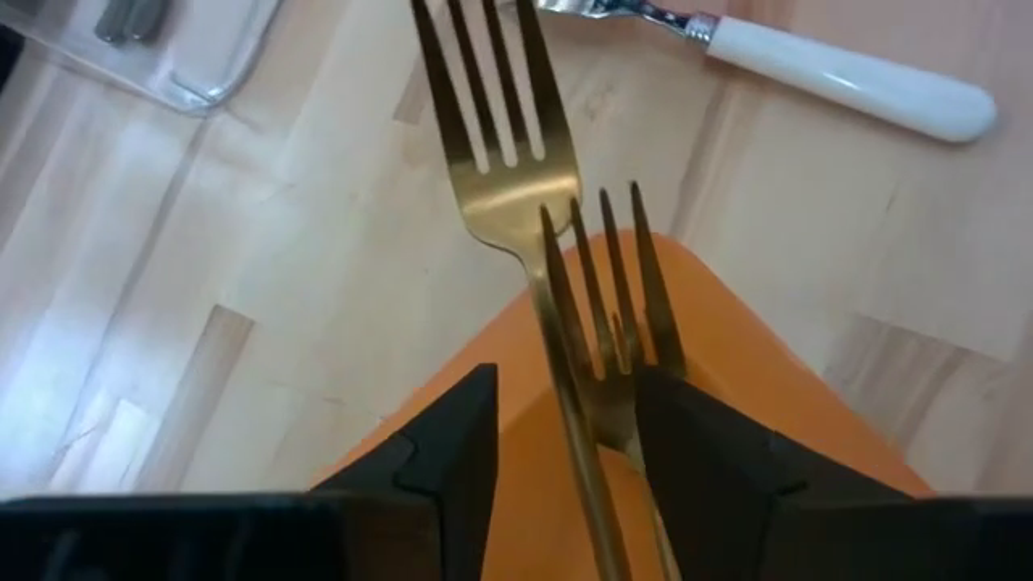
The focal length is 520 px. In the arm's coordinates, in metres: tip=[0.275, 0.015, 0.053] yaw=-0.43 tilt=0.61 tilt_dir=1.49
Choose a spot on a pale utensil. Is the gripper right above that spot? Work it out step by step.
Pale utensil: pixel (920, 99)
Spot straight below the gripper: (570, 386)
Gap right in the picture: about 0.100 m
Gap up in the picture: about 0.085 m
Picture right, in the arm's axes = (cos(yaw), sin(yaw)) = (cos(-0.43), sin(-0.43)) = (0.909, -0.417)
Picture up, in the arm's axes = (-sin(yaw), cos(yaw)) = (0.417, 0.909)
Move = gap right * picture right + gap up * picture up = 0.100 * (0.909, -0.417) + 0.085 * (0.417, 0.909) = (0.126, 0.036) m
New position = tip + move = (0.275, 0.015) + (0.126, 0.036) = (0.401, 0.051) m
Distance to move = sqrt(0.126^2 + 0.036^2) = 0.131 m
Lined up (within 0.02 m)? 0.131 >= 0.02, so no
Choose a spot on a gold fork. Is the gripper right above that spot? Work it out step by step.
Gold fork: pixel (507, 194)
Spot straight below the gripper: (570, 386)
Gap right in the picture: about -0.011 m
Gap up in the picture: about 0.038 m
Picture right, in the arm's axes = (cos(yaw), sin(yaw)) = (cos(-0.43), sin(-0.43)) = (0.909, -0.417)
Picture up, in the arm's axes = (-sin(yaw), cos(yaw)) = (0.417, 0.909)
Move = gap right * picture right + gap up * picture up = -0.011 * (0.909, -0.417) + 0.038 * (0.417, 0.909) = (0.006, 0.039) m
New position = tip + move = (0.275, 0.015) + (0.006, 0.039) = (0.281, 0.054) m
Distance to move = sqrt(0.006^2 + 0.039^2) = 0.039 m
Lined up (within 0.02 m)? 0.039 >= 0.02, so no
